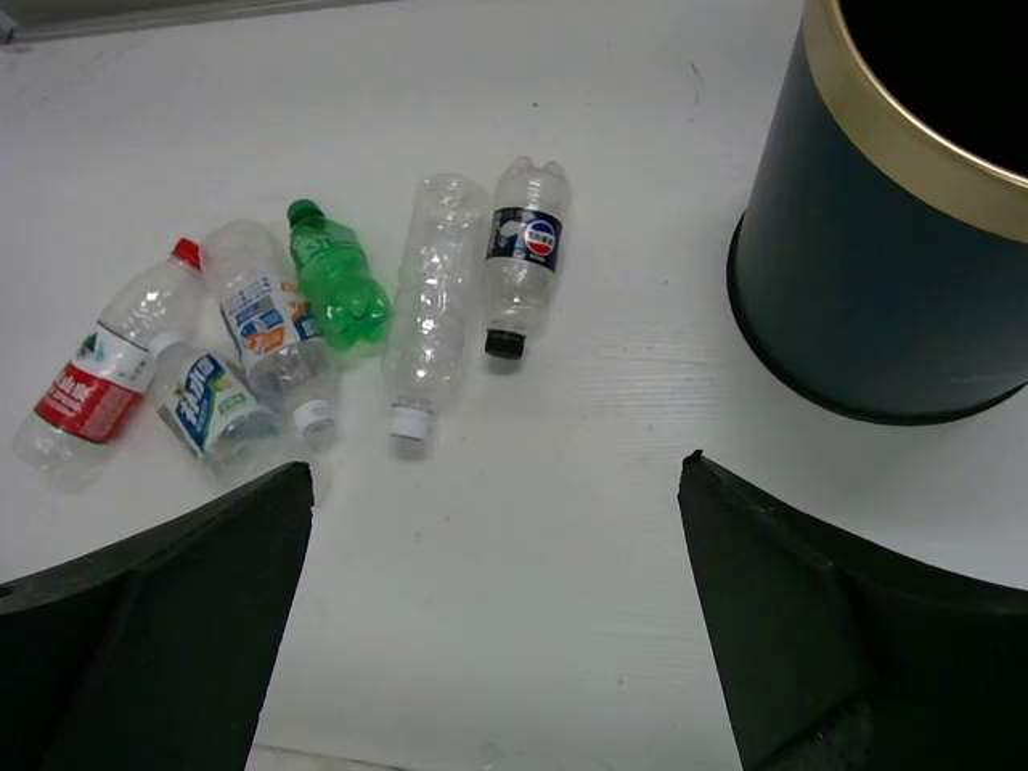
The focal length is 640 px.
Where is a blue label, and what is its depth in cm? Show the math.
Location: (526, 233)
Edges: (492, 230), (560, 244)
Size in the image = sqrt((560 - 492)^2 + (244 - 230)^2) = 69 px
Real size: about 5.3 cm
Depth = focal length * real size / size in the image = 640 * 5.3 / 69 = 49.2 cm
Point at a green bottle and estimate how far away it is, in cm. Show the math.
Location: (347, 297)
Edges: (303, 288), (367, 259)
Size in the image = sqrt((367 - 303)^2 + (288 - 259)^2) = 70 px
Real size: about 5.7 cm
Depth = focal length * real size / size in the image = 640 * 5.7 / 70 = 52.1 cm
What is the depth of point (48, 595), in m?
0.074
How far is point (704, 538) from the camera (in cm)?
12.9
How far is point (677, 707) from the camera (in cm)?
42.1
